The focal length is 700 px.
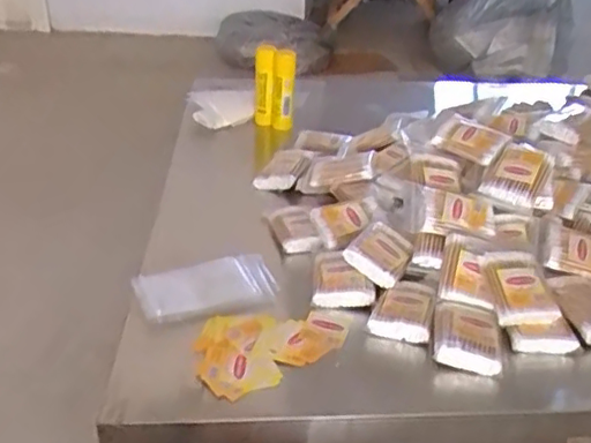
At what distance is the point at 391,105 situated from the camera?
112.7cm

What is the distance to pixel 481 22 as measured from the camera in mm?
2251

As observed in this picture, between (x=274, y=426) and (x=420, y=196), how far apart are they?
0.29m

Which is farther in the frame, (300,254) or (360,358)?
(300,254)

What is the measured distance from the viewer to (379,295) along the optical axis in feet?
2.12

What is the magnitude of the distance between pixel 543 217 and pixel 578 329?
0.14 meters

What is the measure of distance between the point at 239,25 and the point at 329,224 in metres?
2.14

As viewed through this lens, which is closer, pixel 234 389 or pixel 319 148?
pixel 234 389

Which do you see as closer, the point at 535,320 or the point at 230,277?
the point at 535,320

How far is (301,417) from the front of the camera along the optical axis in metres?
0.53

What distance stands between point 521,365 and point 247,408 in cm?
24.3

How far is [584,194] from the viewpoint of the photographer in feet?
2.44

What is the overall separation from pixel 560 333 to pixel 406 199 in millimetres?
215

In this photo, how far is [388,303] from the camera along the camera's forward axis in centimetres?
63.5

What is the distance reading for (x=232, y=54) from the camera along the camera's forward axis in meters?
2.60

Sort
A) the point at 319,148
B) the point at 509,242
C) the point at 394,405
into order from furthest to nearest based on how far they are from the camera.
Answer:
the point at 319,148
the point at 509,242
the point at 394,405

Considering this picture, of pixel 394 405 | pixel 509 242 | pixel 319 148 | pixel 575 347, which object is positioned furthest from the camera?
pixel 319 148

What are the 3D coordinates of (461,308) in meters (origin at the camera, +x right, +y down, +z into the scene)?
(0.148, 0.078, 0.619)

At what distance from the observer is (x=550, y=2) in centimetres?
217.3

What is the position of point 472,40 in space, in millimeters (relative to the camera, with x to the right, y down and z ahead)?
(591, -603, 2309)

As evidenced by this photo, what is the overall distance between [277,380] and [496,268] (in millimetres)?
225

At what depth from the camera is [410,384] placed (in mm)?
569

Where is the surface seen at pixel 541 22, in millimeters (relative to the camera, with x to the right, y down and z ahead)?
(811, -656, 2267)
